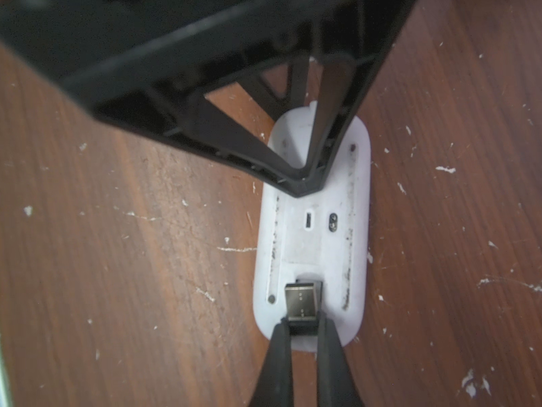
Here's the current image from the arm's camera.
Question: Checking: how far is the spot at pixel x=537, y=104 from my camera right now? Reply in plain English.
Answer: Its depth is about 13.3 centimetres.

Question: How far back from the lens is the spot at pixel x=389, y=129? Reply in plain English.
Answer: 13.7 centimetres from the camera.

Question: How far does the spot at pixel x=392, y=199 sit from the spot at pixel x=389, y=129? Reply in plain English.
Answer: Close to 4.2 centimetres.

